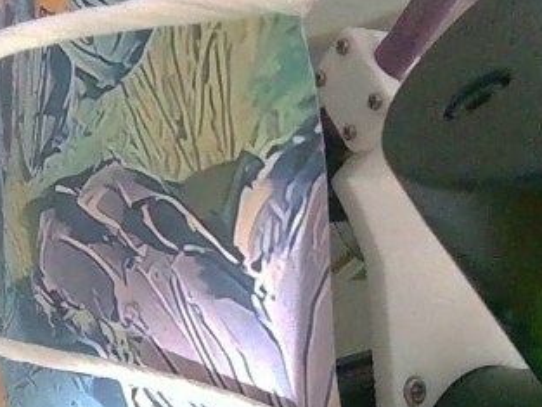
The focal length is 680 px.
Q1. Camera distance of point (x=175, y=307)?
A1. 11.8 cm

Q2. Camera distance of point (x=348, y=366)?
A2. 14.7 cm

Q3. Camera distance of point (x=135, y=312)?
A3. 12.7 cm

Q4. Camera distance of point (x=180, y=99)?
A4. 11.1 cm

Q5. Camera distance of point (x=348, y=229)?
A5. 14.9 cm

Q6. Camera distance of point (x=421, y=312)?
A6. 13.4 cm

Q7. Kindly provide the distance between point (x=175, y=307) and point (x=348, y=366).
A7. 4.8 cm

